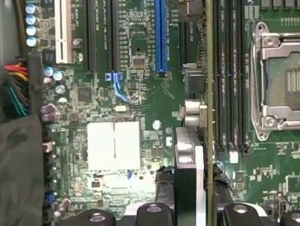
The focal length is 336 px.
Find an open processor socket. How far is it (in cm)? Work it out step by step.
Location: (291, 81)
Edges: (291, 33), (294, 129)
Size in the image = √((294 − 291)² + (129 − 33)²) = 96 px
True size ≈ 8.3 cm
Distance = focal length × true size / size in the image = 336 × 8.3 / 96 = 29.1 cm
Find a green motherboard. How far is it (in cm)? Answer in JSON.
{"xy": [117, 94], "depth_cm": 27.5}
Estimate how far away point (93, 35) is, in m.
0.29
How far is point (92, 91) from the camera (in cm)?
28.8
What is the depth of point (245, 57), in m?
0.29
